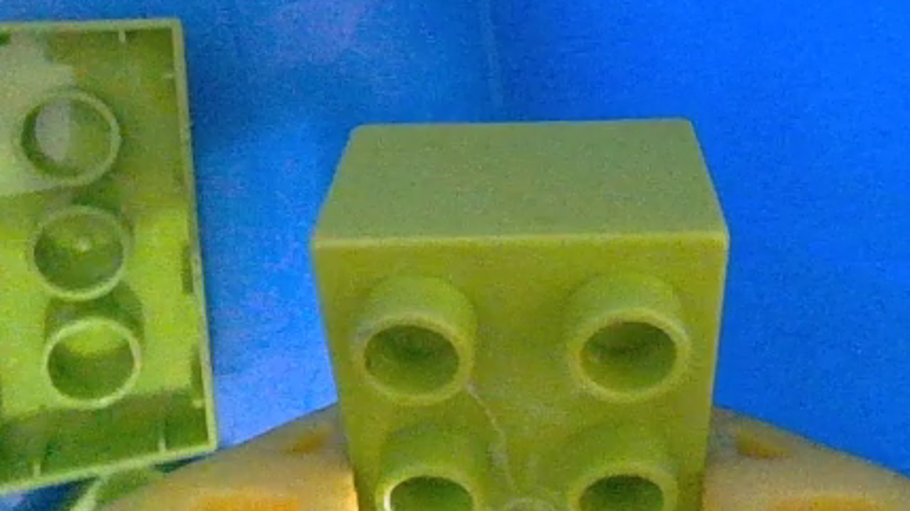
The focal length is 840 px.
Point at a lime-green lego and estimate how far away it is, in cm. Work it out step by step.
Pixel: (520, 276)
Edges: (338, 382), (711, 382)
Size in pixels = 711 - 338 = 373 px
True size ~ 3.0 cm
Depth = focal length * true size / size in pixels = 840 * 3.0 / 373 = 6.8 cm
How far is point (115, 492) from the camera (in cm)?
12.4
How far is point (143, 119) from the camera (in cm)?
12.1
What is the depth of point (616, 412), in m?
0.068
